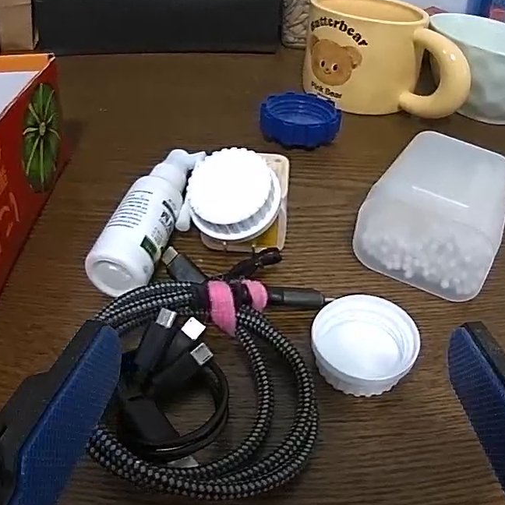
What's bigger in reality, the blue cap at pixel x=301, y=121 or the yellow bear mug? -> The yellow bear mug.
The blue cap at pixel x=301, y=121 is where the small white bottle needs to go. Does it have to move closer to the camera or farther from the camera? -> Farther.
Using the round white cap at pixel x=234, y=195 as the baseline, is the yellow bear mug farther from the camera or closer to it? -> Farther.
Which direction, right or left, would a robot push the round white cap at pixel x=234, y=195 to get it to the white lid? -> Right.
